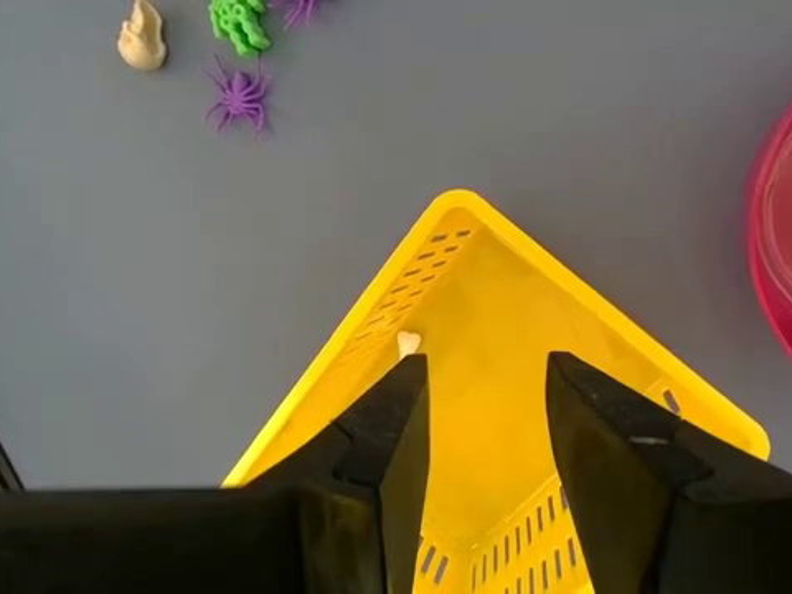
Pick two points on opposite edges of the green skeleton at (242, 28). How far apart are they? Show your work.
Physical size ~ 1.8 cm
Edges: (213, 28), (261, 28)
Size in the image = 261 - 213 = 48 px
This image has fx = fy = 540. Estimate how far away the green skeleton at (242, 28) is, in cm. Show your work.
Distance from the camera = focal length * physical size / size in the image = 540 * 1.8 / 48 = 20.2 cm
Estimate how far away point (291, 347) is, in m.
0.23
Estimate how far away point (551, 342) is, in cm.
20.4
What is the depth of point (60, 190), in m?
0.24
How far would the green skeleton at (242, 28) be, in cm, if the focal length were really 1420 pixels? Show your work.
Distance from the camera = focal length * physical size / size in the image = 1420 * 1.8 / 48 = 53.2 cm
